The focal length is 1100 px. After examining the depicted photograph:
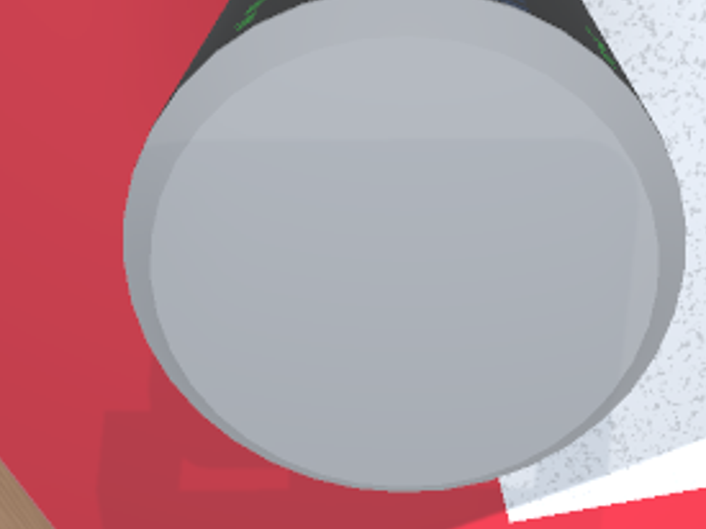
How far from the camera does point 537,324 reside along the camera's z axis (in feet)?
0.42

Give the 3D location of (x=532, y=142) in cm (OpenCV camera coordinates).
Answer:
(1.9, -1.3, 11.8)

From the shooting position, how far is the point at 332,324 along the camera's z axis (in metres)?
0.13

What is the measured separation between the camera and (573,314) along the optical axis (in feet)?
0.42

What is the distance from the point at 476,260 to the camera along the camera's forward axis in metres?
0.12

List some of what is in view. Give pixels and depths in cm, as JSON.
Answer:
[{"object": "can", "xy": [404, 196], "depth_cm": 12.1}]

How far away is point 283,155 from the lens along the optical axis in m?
0.12

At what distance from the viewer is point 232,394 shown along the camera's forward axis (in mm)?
134

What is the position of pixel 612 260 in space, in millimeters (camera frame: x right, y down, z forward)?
(29, 0, 124)

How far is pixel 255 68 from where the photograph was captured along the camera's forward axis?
0.12 m

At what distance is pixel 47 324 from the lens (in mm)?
276
